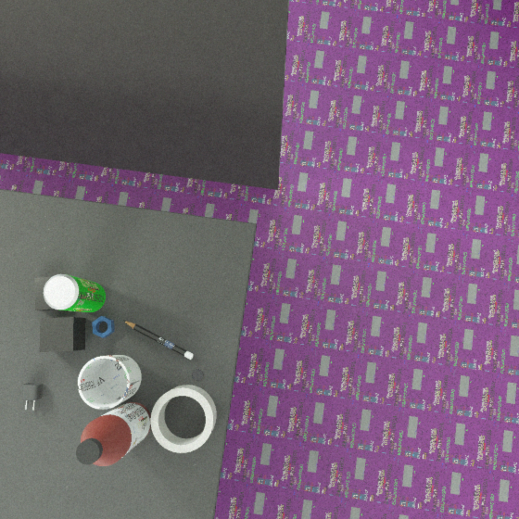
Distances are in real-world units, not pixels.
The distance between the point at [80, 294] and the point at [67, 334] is 4.0 inches.
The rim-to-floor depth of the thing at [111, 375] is 2.9 inches.
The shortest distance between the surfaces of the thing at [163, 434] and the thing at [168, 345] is 1.7 inches.
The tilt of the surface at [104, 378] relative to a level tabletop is 0°.
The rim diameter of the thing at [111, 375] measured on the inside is 2.9 inches.
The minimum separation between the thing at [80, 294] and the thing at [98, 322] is 0.6 inches.
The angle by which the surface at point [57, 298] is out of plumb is 90°.
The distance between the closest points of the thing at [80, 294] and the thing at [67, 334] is 0.4 inches.
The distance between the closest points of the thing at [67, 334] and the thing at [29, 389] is 2.2 inches.
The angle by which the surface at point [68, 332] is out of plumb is 88°.
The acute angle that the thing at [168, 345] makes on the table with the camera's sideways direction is 27°.
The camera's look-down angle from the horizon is 82°.
